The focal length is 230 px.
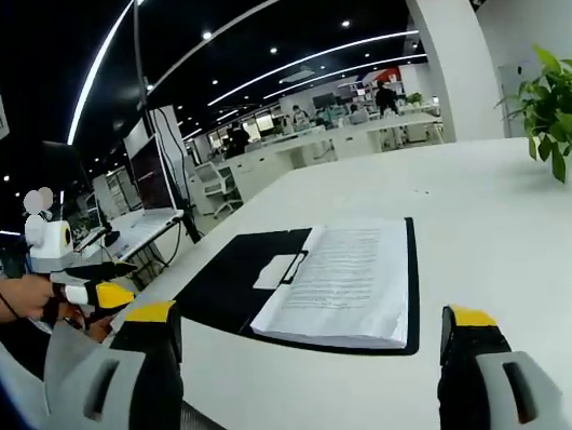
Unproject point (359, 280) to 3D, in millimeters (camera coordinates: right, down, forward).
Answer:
(110, 100, 322)

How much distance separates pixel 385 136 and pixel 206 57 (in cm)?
394.7

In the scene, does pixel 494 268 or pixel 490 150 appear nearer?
pixel 494 268

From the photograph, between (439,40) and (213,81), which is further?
(213,81)

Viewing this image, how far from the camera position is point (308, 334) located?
0.859ft

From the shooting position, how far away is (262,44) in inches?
140.16

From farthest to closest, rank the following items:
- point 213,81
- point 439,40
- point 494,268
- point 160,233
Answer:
point 213,81 → point 439,40 → point 160,233 → point 494,268

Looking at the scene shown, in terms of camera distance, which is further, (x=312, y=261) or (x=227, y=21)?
(x=227, y=21)

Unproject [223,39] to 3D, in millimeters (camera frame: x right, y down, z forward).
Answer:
(-1164, -3010, 2981)

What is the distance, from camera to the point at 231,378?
0.241 meters

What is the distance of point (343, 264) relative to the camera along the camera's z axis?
374mm

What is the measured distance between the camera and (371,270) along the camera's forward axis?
332 millimetres

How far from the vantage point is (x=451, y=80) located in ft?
5.688

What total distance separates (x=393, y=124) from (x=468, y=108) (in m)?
1.023

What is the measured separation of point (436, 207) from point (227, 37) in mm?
4189

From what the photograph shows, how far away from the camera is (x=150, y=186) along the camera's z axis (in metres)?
0.680

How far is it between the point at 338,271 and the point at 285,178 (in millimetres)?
868

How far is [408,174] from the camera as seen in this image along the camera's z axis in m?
0.672

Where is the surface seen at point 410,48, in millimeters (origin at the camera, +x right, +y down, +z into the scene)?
(3391, -4737, 4410)

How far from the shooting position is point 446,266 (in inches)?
11.09

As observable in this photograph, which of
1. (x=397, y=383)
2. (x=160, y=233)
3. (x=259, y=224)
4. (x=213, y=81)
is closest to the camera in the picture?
(x=397, y=383)

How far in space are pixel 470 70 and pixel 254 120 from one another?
5.078 m

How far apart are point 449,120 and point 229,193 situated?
3299 mm
